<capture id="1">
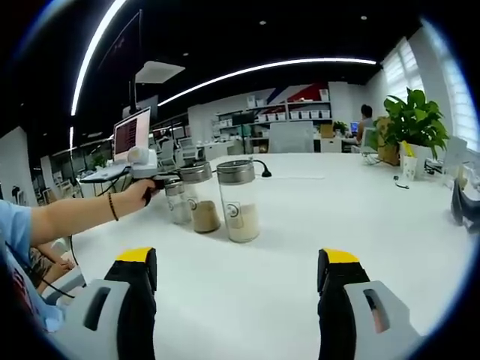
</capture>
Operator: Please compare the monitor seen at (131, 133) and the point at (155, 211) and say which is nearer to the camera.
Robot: the point at (155, 211)
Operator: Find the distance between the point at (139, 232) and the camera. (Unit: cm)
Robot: 29 centimeters
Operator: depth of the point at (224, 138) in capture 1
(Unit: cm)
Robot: 528 centimeters
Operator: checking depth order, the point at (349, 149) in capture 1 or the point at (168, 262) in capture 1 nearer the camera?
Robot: the point at (168, 262) in capture 1
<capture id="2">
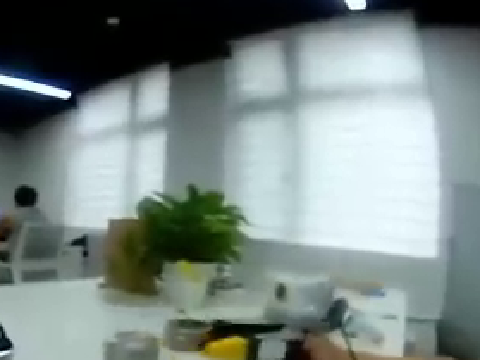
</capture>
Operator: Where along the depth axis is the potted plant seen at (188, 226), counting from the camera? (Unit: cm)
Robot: 106 centimeters
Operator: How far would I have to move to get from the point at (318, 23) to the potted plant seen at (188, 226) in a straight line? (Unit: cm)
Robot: 240 centimeters
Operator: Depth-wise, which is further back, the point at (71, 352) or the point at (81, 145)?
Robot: the point at (81, 145)
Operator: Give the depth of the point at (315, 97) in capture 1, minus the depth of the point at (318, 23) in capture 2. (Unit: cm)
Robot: 132 centimeters
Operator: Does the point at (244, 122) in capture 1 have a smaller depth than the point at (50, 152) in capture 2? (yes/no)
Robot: yes
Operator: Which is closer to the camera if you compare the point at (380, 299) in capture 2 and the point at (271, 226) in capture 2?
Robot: the point at (380, 299) in capture 2
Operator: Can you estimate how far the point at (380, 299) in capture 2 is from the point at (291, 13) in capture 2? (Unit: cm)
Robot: 239 centimeters
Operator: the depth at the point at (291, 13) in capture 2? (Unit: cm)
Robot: 288 centimeters
